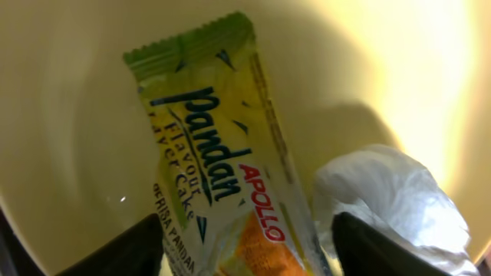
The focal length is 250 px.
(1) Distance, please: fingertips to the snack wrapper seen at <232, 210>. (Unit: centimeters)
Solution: My estimate: 1.6 cm.
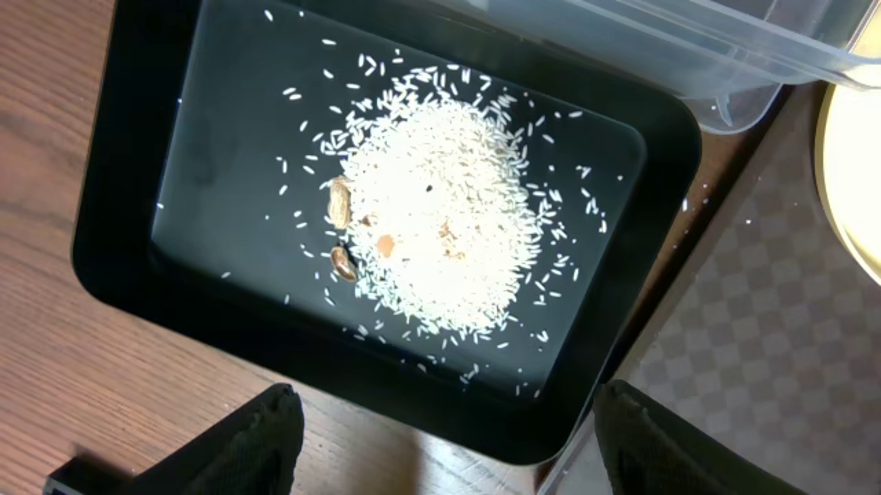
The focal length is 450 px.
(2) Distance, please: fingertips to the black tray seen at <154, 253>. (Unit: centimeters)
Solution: My estimate: 24.7 cm.
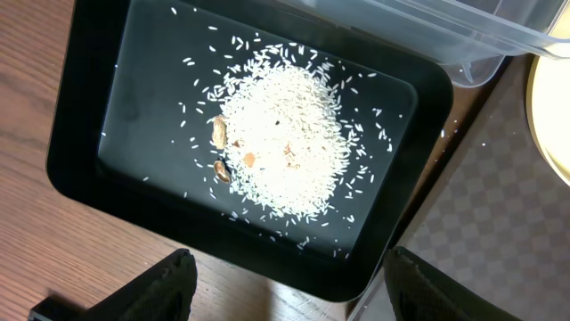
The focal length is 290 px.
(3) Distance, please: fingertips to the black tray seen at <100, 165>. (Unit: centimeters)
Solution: My estimate: 24.7 cm.
